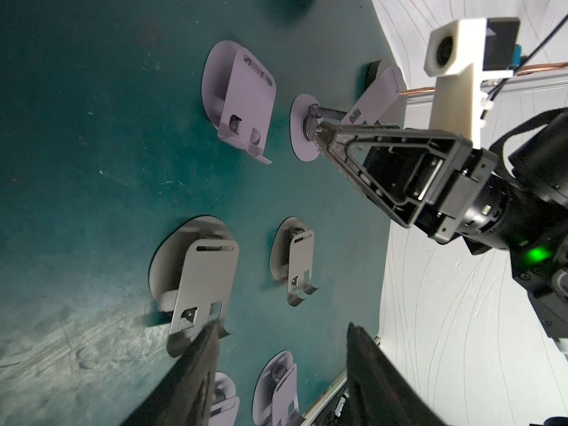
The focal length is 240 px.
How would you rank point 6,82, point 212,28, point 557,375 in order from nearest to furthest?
point 6,82 → point 212,28 → point 557,375

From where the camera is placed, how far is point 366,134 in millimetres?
154

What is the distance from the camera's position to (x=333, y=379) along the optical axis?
1.630ft

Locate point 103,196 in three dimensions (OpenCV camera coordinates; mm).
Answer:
(-116, -10, 154)

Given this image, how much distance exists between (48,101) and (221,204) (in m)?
0.131

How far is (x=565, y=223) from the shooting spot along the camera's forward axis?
0.177 metres

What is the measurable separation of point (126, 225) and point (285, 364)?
284mm

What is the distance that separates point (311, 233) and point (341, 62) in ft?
0.860

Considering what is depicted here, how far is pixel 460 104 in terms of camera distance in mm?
155

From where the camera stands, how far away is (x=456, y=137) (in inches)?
5.46

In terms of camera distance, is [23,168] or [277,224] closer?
[23,168]

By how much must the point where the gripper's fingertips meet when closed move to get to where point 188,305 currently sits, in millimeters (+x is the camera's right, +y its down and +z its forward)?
(-77, 21, 96)

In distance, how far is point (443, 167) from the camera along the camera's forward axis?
5.69 inches

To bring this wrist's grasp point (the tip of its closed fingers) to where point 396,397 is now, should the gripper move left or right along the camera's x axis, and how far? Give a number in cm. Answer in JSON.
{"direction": "right", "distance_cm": 2.9}

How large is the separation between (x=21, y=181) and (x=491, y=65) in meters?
0.275

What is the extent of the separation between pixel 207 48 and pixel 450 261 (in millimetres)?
754

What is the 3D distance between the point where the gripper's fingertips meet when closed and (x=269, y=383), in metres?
0.276

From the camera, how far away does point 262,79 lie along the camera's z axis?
22.3 centimetres

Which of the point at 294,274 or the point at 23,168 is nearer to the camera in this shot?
the point at 23,168

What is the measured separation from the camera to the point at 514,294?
588 millimetres

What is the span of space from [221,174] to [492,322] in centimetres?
76.3

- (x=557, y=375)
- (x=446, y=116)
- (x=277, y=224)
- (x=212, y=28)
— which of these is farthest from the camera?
(x=557, y=375)

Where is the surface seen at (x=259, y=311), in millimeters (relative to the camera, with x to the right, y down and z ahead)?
(-29, 110, 289)

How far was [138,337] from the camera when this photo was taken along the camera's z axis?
0.183 metres

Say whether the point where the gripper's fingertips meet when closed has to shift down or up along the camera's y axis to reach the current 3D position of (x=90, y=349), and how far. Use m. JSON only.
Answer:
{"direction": "down", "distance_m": 0.036}

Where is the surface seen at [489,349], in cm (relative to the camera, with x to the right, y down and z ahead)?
(52.1, 32.3, 61.3)

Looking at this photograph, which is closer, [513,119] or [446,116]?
[446,116]
